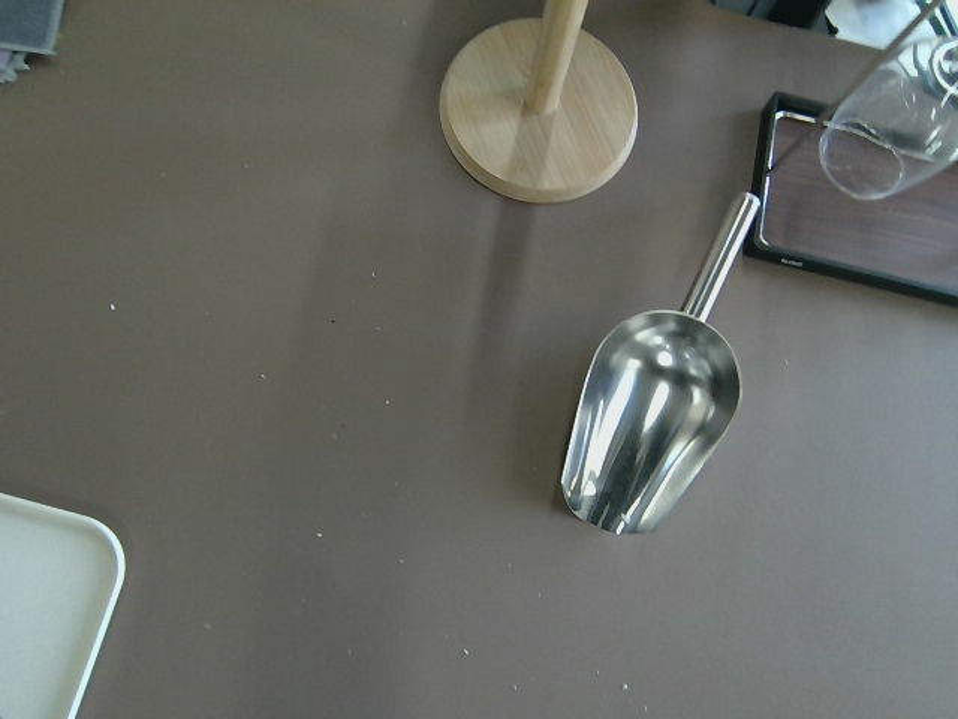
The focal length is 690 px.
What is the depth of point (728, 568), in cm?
46.0
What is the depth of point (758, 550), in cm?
46.4
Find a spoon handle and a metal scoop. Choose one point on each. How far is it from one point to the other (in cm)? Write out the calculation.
Spoon handle: at (740, 216), depth ≈ 45.7 cm
Metal scoop: at (663, 390), depth ≈ 46.1 cm
Difference in the image plane ≈ 12.5 cm
Depth difference = 46.1 − 45.7 = 0.4 cm
Straight-line distance = √(difference in the image plane² + depth difference²) = √(12.5² + 0.4²) = 12.5 cm
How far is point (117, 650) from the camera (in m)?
0.423
